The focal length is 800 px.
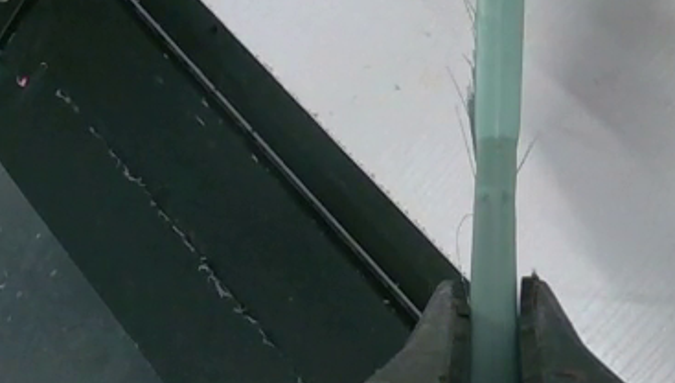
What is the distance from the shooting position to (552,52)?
342 mm

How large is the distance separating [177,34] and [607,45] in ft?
0.814

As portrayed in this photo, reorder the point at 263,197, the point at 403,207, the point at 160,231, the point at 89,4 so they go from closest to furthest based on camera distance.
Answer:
the point at 403,207, the point at 263,197, the point at 160,231, the point at 89,4

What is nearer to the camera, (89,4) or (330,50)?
(330,50)

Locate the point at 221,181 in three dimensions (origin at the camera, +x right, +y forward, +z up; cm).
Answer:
(-5.9, 44.3, 0.5)

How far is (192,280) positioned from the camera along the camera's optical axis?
0.447 metres

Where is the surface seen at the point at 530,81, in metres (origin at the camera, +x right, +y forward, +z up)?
(0.086, 0.347, 0.049)

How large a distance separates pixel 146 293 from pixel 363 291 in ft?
0.447

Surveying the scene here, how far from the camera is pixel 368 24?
39.4 cm

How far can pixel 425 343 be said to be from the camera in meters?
0.107

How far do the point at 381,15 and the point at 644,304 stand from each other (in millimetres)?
186

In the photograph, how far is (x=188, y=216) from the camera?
453 mm

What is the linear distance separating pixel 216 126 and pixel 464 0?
0.509 feet

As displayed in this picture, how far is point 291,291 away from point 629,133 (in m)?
0.188

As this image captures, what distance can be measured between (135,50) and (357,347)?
21.5cm

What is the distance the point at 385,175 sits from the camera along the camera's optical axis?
385mm

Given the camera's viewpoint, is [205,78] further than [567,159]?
Yes

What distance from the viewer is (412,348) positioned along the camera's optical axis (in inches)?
4.15

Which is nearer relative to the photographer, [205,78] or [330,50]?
[330,50]

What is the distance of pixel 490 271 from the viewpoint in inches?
4.66

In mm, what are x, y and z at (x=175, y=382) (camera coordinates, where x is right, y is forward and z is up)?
(-84, 451, -102)

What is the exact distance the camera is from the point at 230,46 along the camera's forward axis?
1.471ft

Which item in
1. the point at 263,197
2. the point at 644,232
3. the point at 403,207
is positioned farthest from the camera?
the point at 263,197
